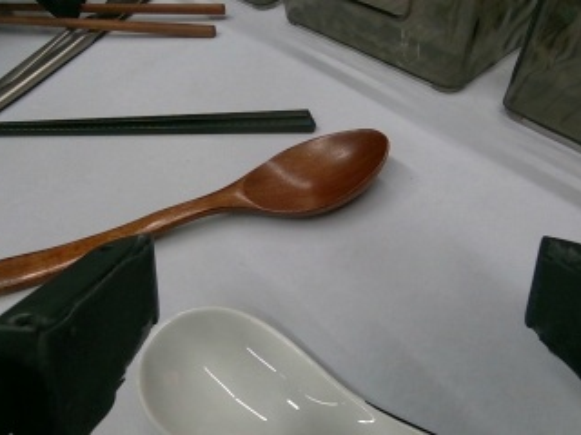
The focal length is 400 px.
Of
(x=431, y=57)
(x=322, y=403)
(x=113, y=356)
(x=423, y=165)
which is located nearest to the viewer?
(x=113, y=356)

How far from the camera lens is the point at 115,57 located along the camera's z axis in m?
0.294

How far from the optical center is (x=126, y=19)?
1.095ft

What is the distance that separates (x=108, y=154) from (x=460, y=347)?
197 millimetres

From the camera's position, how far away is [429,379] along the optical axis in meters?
0.124

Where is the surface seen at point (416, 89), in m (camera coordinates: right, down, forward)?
(0.071, -0.072, 0.218)

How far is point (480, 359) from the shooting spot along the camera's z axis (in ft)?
0.413

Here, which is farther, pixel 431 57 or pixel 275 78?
pixel 275 78

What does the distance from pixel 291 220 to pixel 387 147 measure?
0.052 metres

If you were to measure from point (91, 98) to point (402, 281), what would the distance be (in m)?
0.230

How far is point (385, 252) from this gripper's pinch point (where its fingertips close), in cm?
5.2

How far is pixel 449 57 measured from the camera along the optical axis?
0.660 feet

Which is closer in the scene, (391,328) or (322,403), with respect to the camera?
(322,403)

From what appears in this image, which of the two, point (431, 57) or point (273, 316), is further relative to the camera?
point (431, 57)

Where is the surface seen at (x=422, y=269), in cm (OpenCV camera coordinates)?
(5.0, 2.0, 14.9)

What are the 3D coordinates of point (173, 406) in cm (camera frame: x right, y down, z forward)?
(-3.4, 5.6, 11.7)

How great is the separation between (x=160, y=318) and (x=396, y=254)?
3.71 inches

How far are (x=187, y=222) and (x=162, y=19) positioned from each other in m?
0.233

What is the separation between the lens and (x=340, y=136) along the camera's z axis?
0.579 ft

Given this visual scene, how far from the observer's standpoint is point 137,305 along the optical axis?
0.076 metres

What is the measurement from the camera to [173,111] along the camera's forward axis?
0.781ft

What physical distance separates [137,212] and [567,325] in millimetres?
172

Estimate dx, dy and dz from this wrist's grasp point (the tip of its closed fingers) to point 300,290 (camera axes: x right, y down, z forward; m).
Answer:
(-0.008, 0.021, 0.039)

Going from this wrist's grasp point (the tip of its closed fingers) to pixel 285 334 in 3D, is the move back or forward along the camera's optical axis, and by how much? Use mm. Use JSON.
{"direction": "forward", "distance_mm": 29}

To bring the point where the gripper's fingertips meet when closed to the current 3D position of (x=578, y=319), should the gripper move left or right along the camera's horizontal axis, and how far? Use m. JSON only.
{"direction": "right", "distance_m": 0.041}

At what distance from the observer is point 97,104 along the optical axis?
0.255 meters

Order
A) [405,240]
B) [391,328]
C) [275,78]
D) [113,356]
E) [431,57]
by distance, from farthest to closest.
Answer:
[275,78]
[431,57]
[405,240]
[391,328]
[113,356]
